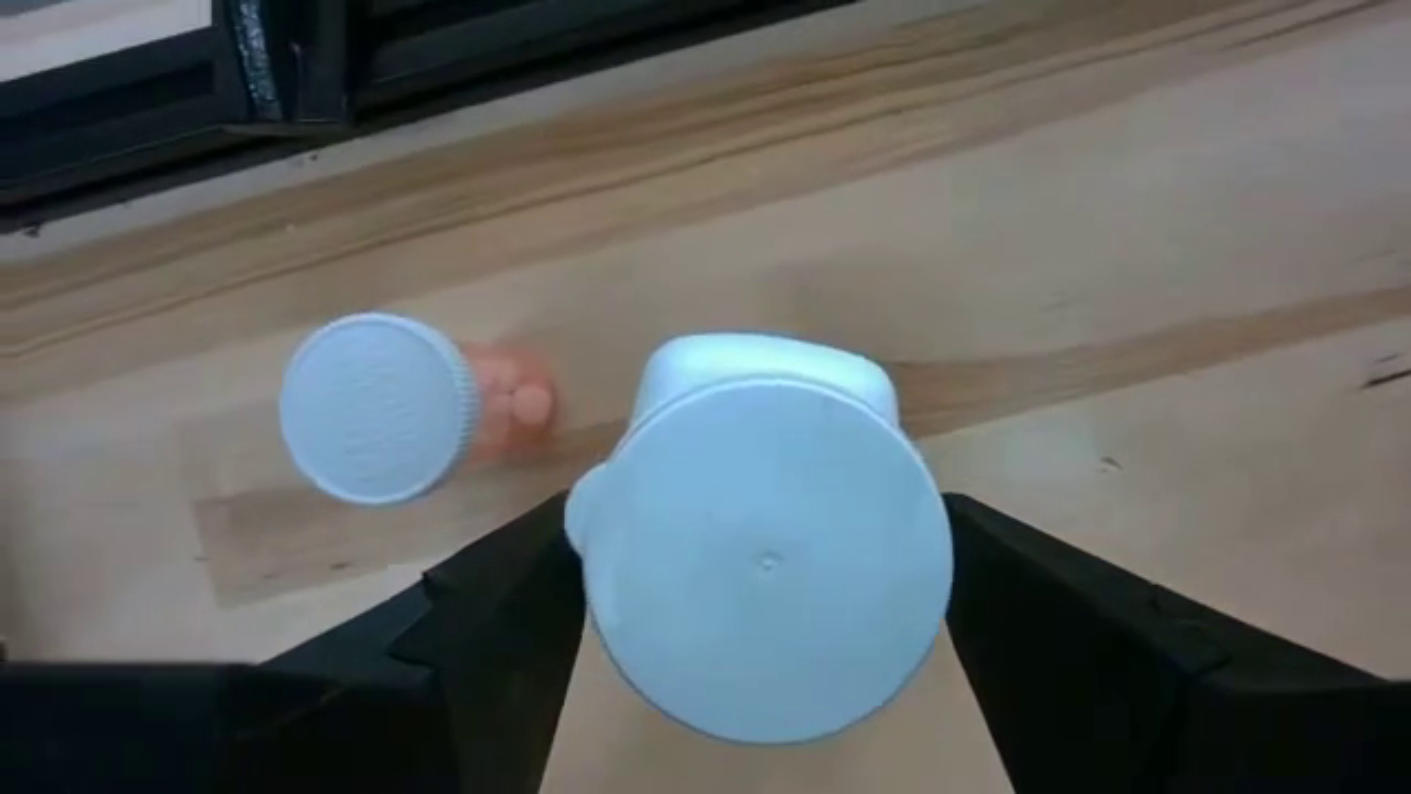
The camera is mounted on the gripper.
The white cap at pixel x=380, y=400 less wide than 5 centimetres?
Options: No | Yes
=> Yes
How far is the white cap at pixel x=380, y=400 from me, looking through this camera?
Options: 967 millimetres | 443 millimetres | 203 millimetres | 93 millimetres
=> 93 millimetres
